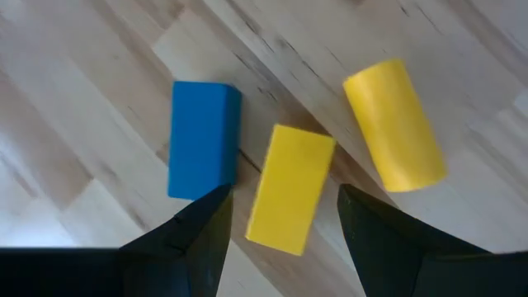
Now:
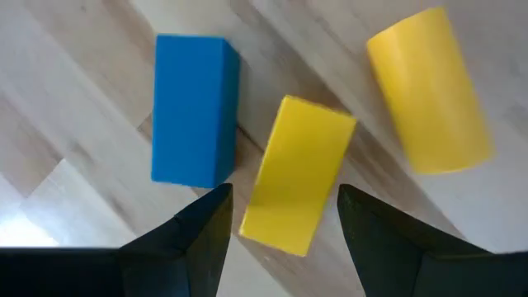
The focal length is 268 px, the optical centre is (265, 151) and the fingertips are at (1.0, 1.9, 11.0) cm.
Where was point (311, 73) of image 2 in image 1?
[300, 107]
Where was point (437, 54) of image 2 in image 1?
[397, 96]
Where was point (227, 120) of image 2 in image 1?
[229, 145]
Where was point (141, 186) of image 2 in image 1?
[159, 200]
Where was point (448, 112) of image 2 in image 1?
[408, 141]
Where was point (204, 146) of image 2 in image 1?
[210, 168]
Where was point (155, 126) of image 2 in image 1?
[171, 152]
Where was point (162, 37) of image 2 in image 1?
[179, 83]
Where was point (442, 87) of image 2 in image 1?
[403, 121]
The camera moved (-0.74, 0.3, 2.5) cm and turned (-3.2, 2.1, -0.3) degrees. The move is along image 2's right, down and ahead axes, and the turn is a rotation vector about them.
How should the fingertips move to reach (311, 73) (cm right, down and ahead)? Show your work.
Same point in image 1: (300, 107)
Lens distortion: small
With the camera's turn undone = (300, 107) rotated by (3.2, -2.1, 0.3) degrees = (291, 92)
Disparity in x = 291 - 311 = -20 px
Pixels from centre = 291 - 265 = 26 px
Depth = (focal length * move right - pixels from centre * move ahead) / disparity = (268 * (-0.74) - 26 * 2.5) / (-20) = (-198.32 - 65) / (-20) = -263.32 / (-20) = 13.2 cm
Right of the camera = (x - centre x) * depth / focal length = (311 - 265) * 13.2 / 268 = 2.3 cm
Down from the camera = (y - centre y) * depth / focal length = (73 - 151) * 13.2 / 268 = -3.8 cm
From the fingertips = (right, down, depth) - fingertips = (2.3, -3.8, 13.2) - (1.0, 1.9, 11.0) = (1.3, -5.7, 2.2) cm
If I closed now, would that point be between the fingertips? no
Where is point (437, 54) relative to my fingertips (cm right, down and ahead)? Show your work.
Same point in image 1: (397, 96)
Lens distortion: small
With the camera's turn undone = (397, 96) rotated by (3.2, -2.1, 0.3) degrees = (387, 82)
Disparity in x = 387 - 437 = -50 px
Pixels from centre = 387 - 265 = 122 px
Depth = (focal length * move right - pixels from centre * move ahead) / disparity = (268 * (-0.74) - 122 * 2.5) / (-50) = (-198.32 - 305) / (-50) = -503.32 / (-50) = 10.1 cm
Right of the camera = (x - centre x) * depth / focal length = (437 - 265) * 10.1 / 268 = 6.5 cm
Down from the camera = (y - centre y) * depth / focal length = (54 - 151) * 10.1 / 268 = -3.7 cm
From the fingertips = (right, down, depth) - fingertips = (6.5, -3.7, 10.1) - (1.0, 1.9, 11.0) = (5.5, -5.6, -0.9) cm
If I closed now, would that point be between the fingertips? no
